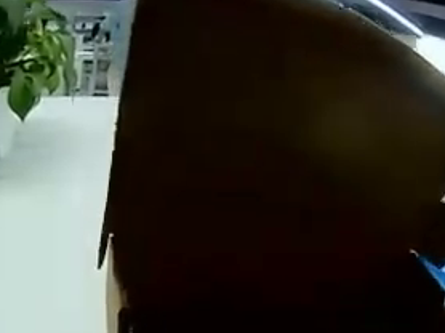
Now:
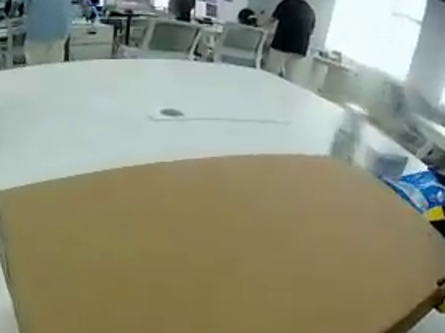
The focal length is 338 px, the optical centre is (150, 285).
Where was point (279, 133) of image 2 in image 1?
hidden
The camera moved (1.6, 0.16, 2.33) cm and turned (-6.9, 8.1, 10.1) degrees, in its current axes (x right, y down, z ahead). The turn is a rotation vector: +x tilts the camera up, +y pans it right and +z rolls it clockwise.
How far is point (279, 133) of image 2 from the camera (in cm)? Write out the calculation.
In image 1: hidden, so can't triangulate
Estimated depth ≈ 52.9 cm
